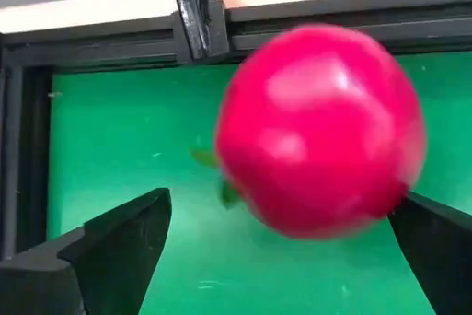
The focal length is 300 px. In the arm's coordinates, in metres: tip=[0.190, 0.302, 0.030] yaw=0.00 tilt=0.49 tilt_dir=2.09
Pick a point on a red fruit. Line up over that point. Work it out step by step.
Red fruit: at (320, 141)
Going straight down, the gripper lands at: (283, 203)
Gap right in the picture: about 0.015 m
Gap up in the picture: about 0.020 m
Picture right, in the arm's axes = (cos(yaw), sin(yaw)) = (cos(0.00), sin(0.00)) = (1.000, 0.000)
Picture up, in the arm's axes = (-sin(yaw), cos(yaw)) = (0.000, 1.000)
Move = gap right * picture right + gap up * picture up = 0.015 * (1.000, 0.000) + 0.020 * (0.000, 1.000) = (0.015, 0.020) m
New position = tip + move = (0.190, 0.302) + (0.015, 0.020) = (0.205, 0.322) m
Length of the move = sqrt(0.015^2 + 0.020^2) = 0.025 m
Lined up before moving (within 0.02 m)? 0.025 >= 0.02, so no
